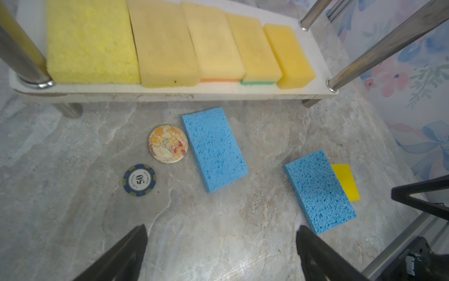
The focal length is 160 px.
how far ahead of the gripper tips is the yellow sponge @ (91, 49) along its axis
[mm] A rough figure will do. Don't use digits.
One hundred twenty-seven millimetres

How far should I advance the hand so its fingertips are level with the poker chip @ (139, 179)? [mm] A rough figure will do. Don't use digits.
One hundred ten millimetres

Tell me the sideways distance I'd have to cover to line up with the light blue sponge @ (326, 206). [mm] A rough figure will do. Don't use digits.
Right by one hundred eighty-nine millimetres

